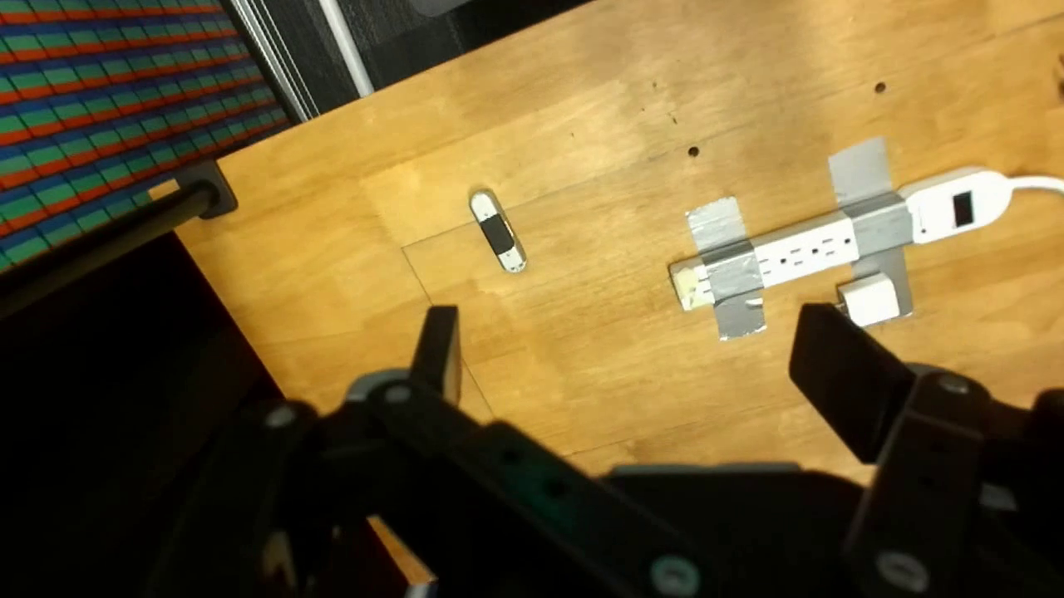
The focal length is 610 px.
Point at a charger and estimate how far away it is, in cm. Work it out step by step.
Pixel: (872, 300)
Edges: (862, 278), (878, 322)
Apparent span = sqrt((878 - 862)^2 + (322 - 278)^2) = 47 px
Real span: about 4.8 cm
Depth = focal length * real span / apparent span = 610 * 4.8 / 47 = 62.3 cm
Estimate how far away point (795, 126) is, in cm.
53.8
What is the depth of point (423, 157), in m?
0.593
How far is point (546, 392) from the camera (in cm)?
68.8
